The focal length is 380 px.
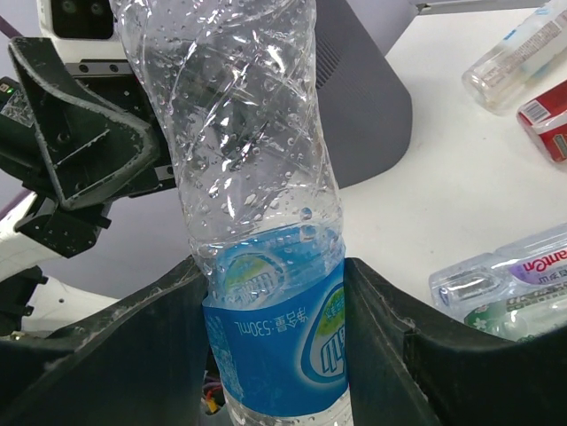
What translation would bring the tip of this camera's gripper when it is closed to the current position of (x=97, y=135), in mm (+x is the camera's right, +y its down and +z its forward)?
(-96, -59, 53)

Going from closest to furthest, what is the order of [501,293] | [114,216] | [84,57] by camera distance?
[84,57]
[501,293]
[114,216]

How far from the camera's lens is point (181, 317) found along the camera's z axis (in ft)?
0.275

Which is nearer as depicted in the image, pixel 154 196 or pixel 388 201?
pixel 388 201

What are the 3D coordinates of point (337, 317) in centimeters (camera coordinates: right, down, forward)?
(1.7, 3.2, 11.8)

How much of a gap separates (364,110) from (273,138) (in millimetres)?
489

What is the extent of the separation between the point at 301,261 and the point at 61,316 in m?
0.525

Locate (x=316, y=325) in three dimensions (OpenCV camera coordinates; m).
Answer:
(0.010, 0.033, 0.114)

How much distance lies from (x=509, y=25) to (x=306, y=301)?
2.238 ft

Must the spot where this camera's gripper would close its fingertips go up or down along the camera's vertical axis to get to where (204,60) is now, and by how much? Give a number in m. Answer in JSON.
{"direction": "up", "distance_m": 0.058}

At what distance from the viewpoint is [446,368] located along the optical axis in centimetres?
4.5

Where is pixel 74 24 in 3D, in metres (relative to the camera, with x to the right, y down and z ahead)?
(-0.140, -0.127, 0.254)

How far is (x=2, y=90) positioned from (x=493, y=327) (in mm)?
438

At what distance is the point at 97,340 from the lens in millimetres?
66

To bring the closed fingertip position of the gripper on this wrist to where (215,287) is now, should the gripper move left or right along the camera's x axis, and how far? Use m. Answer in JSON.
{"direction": "left", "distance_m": 0.019}

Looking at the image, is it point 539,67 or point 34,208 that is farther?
point 539,67

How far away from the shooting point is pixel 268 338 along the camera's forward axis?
111 millimetres

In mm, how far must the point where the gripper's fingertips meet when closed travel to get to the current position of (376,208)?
489

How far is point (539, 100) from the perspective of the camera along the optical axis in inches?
16.25

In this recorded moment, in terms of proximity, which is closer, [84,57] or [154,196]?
[84,57]

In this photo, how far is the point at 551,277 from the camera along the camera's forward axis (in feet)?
1.125

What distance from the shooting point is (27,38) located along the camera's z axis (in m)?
0.213

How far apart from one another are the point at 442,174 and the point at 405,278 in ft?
0.534

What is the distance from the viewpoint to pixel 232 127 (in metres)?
0.105

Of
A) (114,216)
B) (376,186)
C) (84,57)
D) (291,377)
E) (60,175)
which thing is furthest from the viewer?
(114,216)

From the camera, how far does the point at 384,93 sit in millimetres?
590

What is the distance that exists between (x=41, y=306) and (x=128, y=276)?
1.188ft
